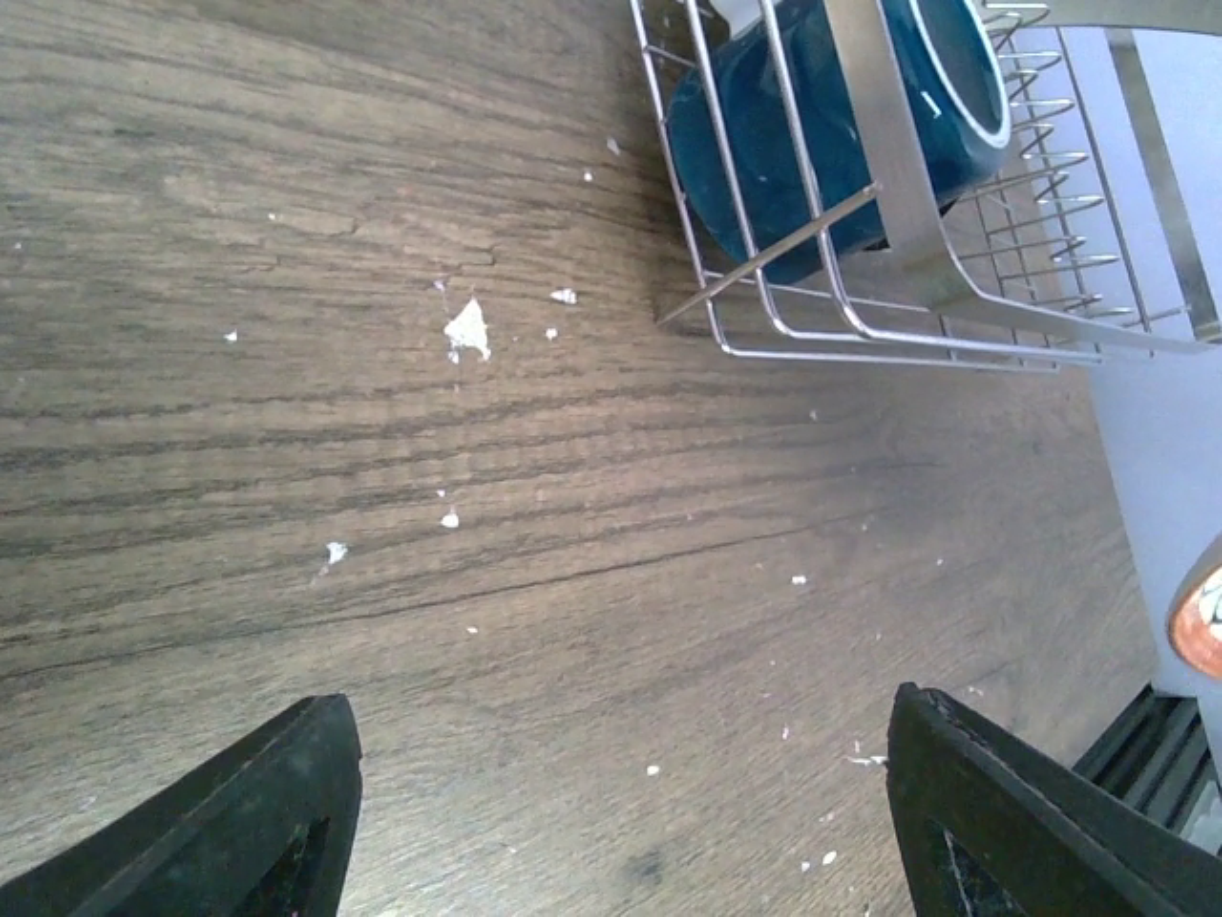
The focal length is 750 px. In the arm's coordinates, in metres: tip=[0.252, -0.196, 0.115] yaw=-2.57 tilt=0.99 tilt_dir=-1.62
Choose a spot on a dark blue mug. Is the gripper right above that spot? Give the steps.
Dark blue mug: at (944, 52)
Going straight down, the gripper lands at: (315, 726)
Error right in the picture ≈ 0.126 m
Error up in the picture ≈ 0.194 m
Picture right, in the arm's axes = (cos(yaw), sin(yaw)) = (cos(-2.57), sin(-2.57)) = (-0.841, -0.541)
Picture up, in the arm's axes = (-sin(yaw), cos(yaw)) = (0.541, -0.841)
Move = error right · picture right + error up · picture up = 0.126 · (-0.841, -0.541) + 0.194 · (0.541, -0.841) = (-0.001, -0.231) m
New position = tip + move = (0.252, -0.196) + (-0.001, -0.231) = (0.251, -0.427) m
Length of the move = √((-0.001)² + (-0.231)²) = 0.231 m
Lined up (within 0.02 m)? 0.231 ≥ 0.02, so no
